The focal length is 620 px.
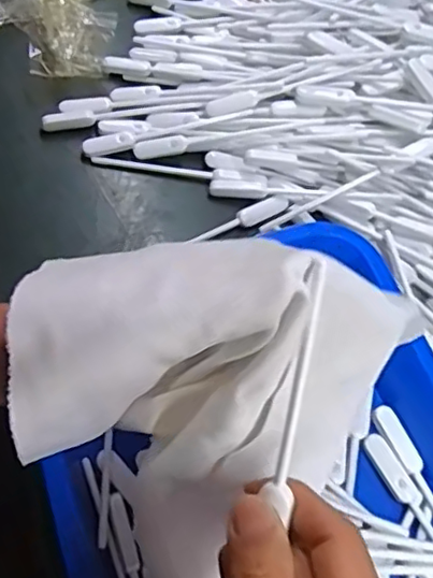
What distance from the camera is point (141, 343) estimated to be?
0.848 feet

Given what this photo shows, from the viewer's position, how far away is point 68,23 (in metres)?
0.530

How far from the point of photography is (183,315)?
255mm

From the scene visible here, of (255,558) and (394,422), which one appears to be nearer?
(255,558)

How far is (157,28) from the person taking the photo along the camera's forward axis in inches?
21.91

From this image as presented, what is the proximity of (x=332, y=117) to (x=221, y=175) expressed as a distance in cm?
10.4

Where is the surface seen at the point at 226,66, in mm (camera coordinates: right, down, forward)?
(6, -198, 545)

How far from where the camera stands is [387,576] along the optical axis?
0.426 m

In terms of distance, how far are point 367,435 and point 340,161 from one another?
0.210 meters

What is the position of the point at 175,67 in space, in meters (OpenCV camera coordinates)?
(-0.038, -0.199, 0.543)

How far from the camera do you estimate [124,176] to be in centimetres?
50.4

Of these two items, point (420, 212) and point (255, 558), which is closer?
point (255, 558)

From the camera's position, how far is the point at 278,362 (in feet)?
0.915

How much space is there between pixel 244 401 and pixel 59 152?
0.302m

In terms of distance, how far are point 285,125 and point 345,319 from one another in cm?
27.6

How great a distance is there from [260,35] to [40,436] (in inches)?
16.67

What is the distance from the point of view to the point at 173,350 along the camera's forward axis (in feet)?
0.854

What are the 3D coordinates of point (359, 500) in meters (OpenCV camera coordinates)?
(0.086, 0.134, 0.447)

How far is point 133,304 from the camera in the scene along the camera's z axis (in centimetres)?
25.6

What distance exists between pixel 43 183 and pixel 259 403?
0.289m
